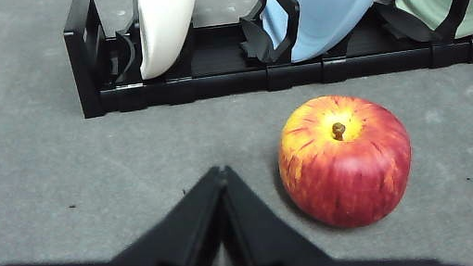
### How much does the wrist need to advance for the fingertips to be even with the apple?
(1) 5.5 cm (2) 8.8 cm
2

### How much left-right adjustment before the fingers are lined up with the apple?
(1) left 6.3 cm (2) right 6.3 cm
2

